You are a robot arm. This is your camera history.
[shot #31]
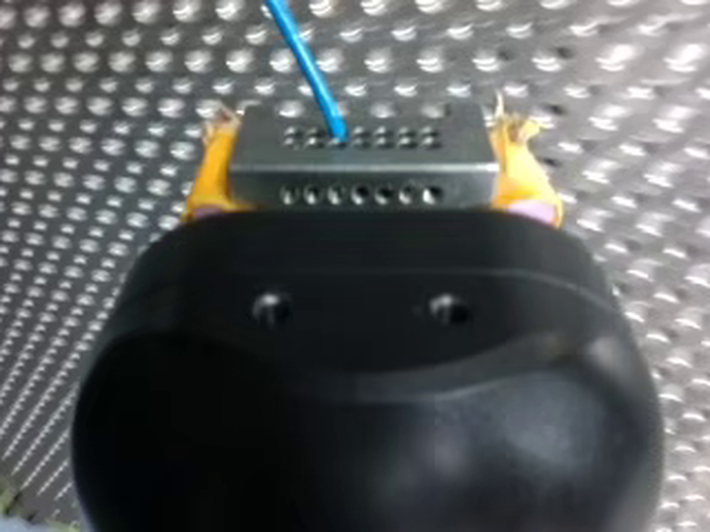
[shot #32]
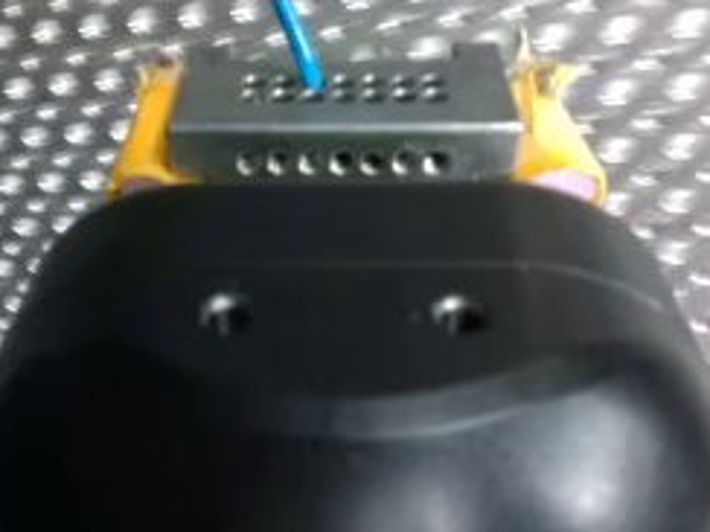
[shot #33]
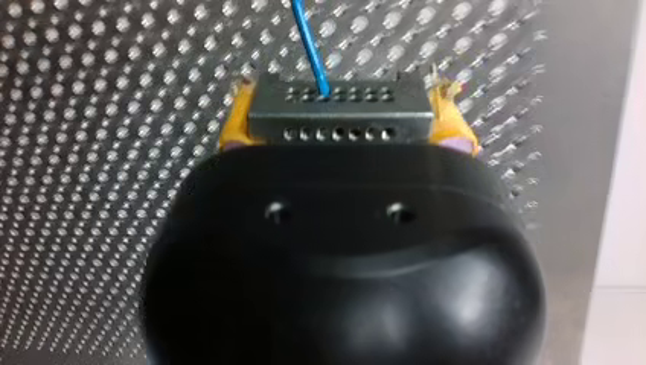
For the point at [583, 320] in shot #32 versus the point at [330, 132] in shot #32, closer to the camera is the point at [583, 320] in shot #32.
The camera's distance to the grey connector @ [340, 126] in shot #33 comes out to 5 inches.
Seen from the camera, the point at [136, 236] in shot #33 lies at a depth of 17 inches.
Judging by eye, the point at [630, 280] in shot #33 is 47 inches from the camera.
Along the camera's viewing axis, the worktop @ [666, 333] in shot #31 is 11 inches out.
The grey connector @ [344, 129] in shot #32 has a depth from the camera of 6 inches.
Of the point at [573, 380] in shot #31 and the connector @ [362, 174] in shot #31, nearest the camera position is the point at [573, 380] in shot #31.
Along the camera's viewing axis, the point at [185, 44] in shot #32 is 12 inches out.
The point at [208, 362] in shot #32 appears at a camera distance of 3 inches.
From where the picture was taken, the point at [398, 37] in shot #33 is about 11 inches away.
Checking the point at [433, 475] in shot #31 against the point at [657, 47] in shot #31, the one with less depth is the point at [433, 475] in shot #31.
